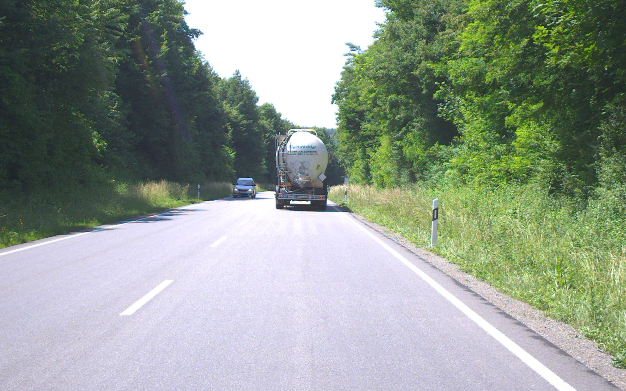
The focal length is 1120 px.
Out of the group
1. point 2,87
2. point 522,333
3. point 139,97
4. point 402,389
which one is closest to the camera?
point 402,389

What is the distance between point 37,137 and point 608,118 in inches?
942

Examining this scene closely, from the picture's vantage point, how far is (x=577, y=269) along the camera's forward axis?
1556 centimetres

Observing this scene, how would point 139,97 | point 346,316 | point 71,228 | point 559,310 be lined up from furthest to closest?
point 139,97 → point 71,228 → point 559,310 → point 346,316

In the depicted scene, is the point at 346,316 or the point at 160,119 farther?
the point at 160,119

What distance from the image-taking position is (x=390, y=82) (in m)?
67.6

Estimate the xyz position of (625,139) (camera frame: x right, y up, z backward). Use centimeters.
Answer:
(700, 114, -2482)

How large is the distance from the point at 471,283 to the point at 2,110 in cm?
2748

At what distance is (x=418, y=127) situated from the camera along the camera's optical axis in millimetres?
61644

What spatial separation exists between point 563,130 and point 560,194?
333cm

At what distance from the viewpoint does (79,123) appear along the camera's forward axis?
4943cm

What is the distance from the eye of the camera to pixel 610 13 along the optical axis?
21.2 m

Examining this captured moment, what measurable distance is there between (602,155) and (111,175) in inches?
1508

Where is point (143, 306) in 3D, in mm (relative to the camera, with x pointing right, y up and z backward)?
(-1941, -1325, -12973)

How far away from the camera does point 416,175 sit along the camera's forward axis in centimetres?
7099

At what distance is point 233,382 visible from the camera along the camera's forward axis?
8239 millimetres

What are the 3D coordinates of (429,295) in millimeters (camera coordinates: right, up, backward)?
(1522, -1326, -14364)

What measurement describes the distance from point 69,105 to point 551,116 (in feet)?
77.9

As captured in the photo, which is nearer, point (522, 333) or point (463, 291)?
point (522, 333)

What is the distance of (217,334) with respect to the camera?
10.8 m

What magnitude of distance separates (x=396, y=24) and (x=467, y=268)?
131 ft

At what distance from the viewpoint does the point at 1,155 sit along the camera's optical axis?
37325 mm
